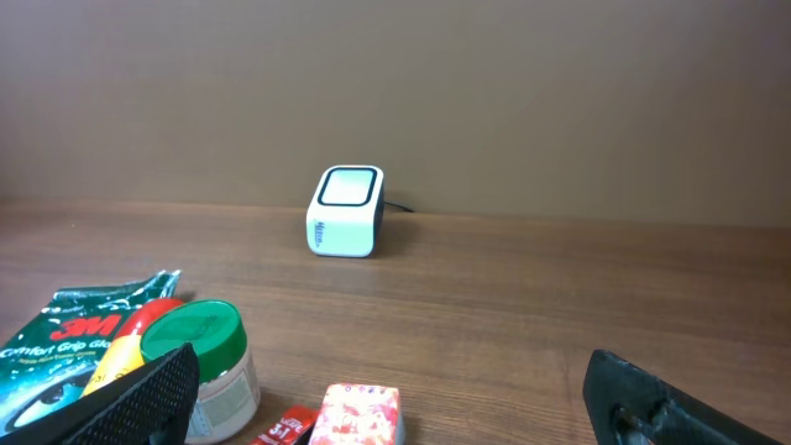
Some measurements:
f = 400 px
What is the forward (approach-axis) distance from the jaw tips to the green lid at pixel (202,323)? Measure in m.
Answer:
The remaining forward travel before the fingers are even with the green lid at pixel (202,323) is 0.152 meters.
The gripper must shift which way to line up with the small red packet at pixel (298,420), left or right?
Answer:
For alignment with the small red packet at pixel (298,420), the direction of travel is left.
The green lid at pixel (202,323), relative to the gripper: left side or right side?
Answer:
To center on the green lid at pixel (202,323), the arm must translate left.
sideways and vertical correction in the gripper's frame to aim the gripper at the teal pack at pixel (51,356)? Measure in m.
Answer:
To line the gripper up with the teal pack at pixel (51,356) in its own frame, it should move 0.304 meters to the left and 0.185 meters down.
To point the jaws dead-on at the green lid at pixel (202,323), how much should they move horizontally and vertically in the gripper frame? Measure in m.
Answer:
To center the green lid at pixel (202,323) on the tool axis, the gripper moves 0.134 meters to the left and 0.111 meters down.
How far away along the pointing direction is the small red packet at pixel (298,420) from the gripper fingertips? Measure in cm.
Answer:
In the gripper's forward direction, the gap from the tips to the small red packet at pixel (298,420) measures 12.9 centimeters.
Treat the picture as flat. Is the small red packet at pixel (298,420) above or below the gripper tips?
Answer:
The small red packet at pixel (298,420) appears below the gripper tips in the picture.
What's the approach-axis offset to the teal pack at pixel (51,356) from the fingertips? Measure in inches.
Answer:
In the pointing direction, the distance still to close between the jaws and the teal pack at pixel (51,356) is 7.8 inches.
